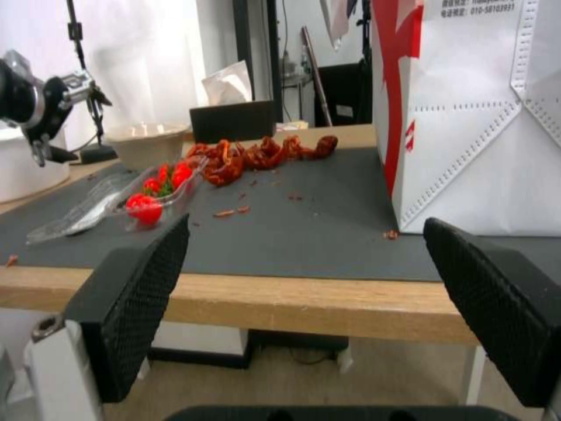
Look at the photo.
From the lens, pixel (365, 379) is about 112.5 cm away.
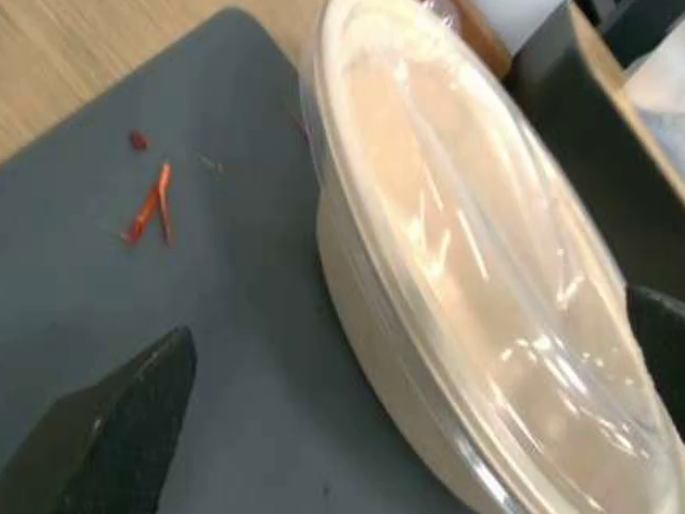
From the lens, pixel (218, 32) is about 25.9 cm away.
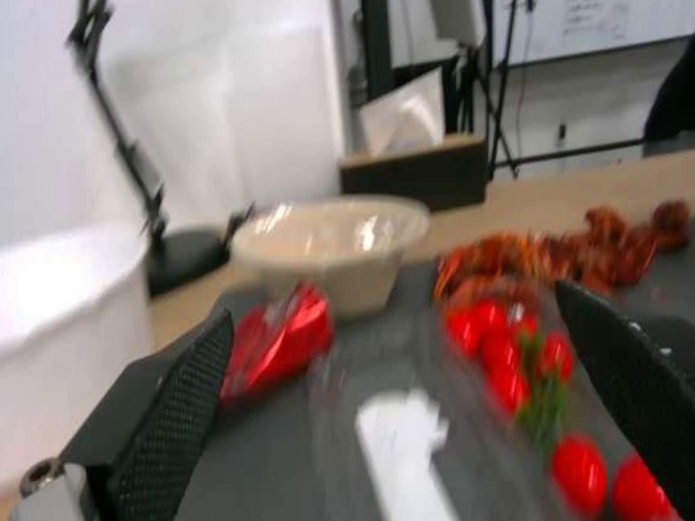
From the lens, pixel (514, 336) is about 28.5 cm away.
